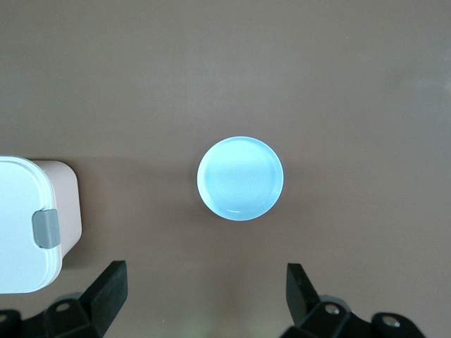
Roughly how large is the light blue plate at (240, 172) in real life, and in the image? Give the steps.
Real size ≈ 18.3 cm
Opposite edges: (197, 178), (282, 178)
Size in the image = 282 − 197 = 85 px
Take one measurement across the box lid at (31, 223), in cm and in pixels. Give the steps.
Real size ≈ 22.8 cm
Opposite edges: (31, 161), (31, 291)
Size in the image = 291 − 161 = 130 px
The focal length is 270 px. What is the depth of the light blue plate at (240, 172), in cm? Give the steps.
Distance from the camera = focal length × real size / size in the image = 270 × 18.3 / 85 = 58.1 cm
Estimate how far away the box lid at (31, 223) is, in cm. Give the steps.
Distance from the camera = focal length × real size / size in the image = 270 × 22.8 / 130 = 47.4 cm
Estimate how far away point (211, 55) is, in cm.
55.6
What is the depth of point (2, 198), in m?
0.437
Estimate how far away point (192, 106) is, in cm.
57.3
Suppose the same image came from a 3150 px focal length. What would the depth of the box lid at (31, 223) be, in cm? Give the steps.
Distance from the camera = focal length × real size / size in the image = 3150 × 22.8 / 130 = 552.5 cm
